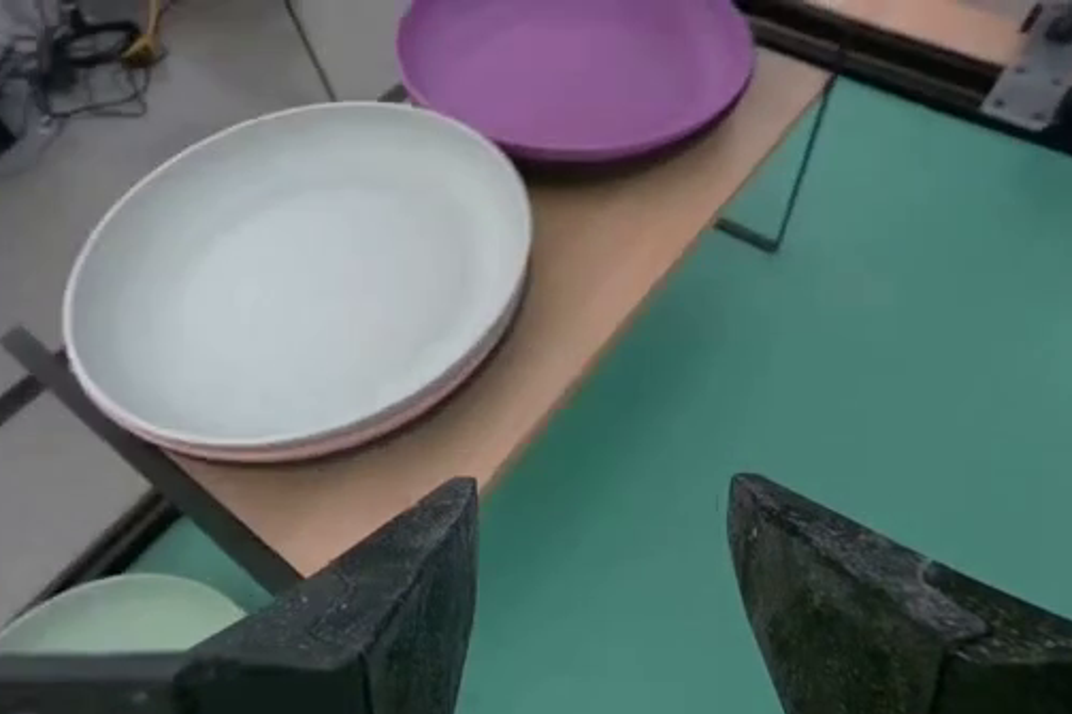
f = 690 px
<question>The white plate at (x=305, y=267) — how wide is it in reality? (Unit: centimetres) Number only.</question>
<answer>19.3</answer>
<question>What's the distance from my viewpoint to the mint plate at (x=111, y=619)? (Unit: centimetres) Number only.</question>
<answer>38.7</answer>
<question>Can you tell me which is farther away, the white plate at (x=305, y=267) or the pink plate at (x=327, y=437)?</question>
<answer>white plate</answer>
